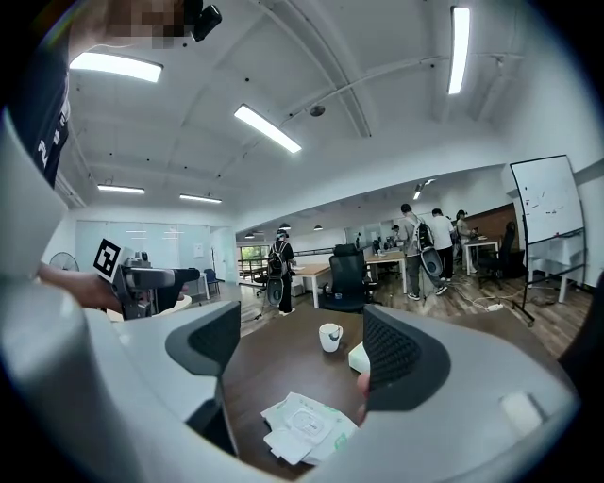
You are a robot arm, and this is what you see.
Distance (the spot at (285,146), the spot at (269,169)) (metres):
2.3
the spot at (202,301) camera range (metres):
3.4
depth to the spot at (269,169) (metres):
4.2
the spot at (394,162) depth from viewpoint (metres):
2.4
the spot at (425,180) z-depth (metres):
2.1
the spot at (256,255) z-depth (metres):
6.0
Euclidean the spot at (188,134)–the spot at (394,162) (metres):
4.3
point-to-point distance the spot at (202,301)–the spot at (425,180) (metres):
6.1
